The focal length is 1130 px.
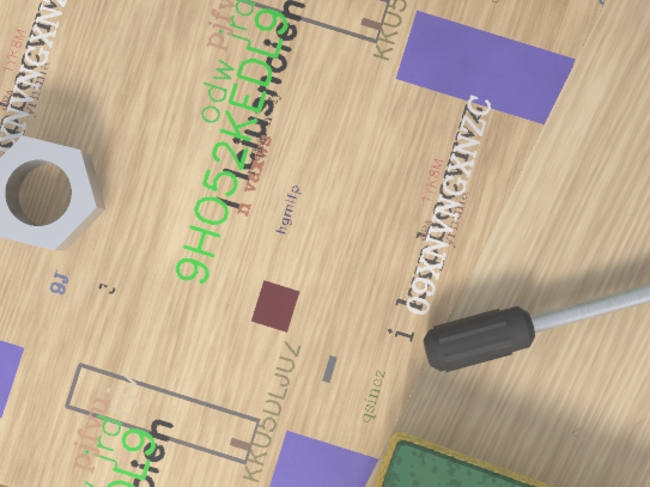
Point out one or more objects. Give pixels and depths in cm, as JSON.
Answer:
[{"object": "nut", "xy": [11, 178], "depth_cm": 42.0}, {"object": "screwdriver", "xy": [523, 327], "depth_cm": 42.2}]

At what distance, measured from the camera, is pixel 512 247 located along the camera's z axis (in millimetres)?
439

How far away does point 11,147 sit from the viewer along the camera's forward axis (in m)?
0.416

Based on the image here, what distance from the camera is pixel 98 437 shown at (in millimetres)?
436

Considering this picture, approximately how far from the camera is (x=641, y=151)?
44.1 cm

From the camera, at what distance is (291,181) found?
0.439 meters

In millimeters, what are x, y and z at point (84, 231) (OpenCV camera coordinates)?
(-93, -5, 436)

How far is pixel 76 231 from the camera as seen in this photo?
16.60 inches

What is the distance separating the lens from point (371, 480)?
437mm

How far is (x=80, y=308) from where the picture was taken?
17.19 inches
